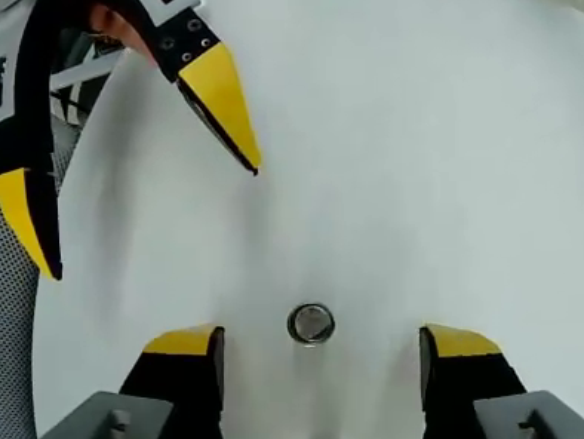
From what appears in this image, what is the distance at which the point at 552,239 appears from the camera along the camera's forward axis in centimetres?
15.5

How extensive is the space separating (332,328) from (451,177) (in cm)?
11.4

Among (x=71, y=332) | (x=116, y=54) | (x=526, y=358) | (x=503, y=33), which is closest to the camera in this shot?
(x=526, y=358)

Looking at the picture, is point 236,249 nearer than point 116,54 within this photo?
Yes

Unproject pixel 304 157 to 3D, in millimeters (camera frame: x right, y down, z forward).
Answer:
(7, -37, 184)

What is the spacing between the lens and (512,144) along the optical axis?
0.179 m

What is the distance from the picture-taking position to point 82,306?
0.159 metres

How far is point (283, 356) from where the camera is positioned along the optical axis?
145 millimetres

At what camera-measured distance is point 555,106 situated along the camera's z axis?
18.8cm

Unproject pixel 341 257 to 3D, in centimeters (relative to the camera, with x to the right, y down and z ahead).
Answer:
(2.6, 2.0, 16.1)

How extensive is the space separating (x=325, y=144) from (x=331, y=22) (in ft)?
0.423

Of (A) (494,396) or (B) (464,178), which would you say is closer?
(A) (494,396)

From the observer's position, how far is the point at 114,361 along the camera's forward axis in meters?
0.146

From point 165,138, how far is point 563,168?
295 millimetres

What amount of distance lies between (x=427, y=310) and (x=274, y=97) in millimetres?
164

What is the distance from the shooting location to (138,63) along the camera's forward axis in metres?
0.231

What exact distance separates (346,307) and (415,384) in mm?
56

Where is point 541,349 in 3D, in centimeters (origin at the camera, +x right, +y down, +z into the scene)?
(14.7, 8.0, 13.1)

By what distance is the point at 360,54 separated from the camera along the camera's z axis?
0.697 feet

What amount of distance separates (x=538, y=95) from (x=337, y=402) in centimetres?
27.8

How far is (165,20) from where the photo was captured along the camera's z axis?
100 mm

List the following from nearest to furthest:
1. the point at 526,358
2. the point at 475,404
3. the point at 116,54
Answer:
the point at 475,404 → the point at 526,358 → the point at 116,54

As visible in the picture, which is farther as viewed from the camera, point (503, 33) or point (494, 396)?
point (503, 33)
